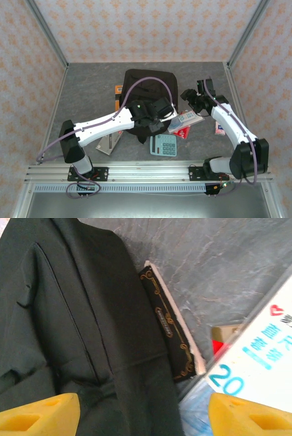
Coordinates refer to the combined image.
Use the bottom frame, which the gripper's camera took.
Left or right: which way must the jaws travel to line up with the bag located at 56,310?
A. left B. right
A
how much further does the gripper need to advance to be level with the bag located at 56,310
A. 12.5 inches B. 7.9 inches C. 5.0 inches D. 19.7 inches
C
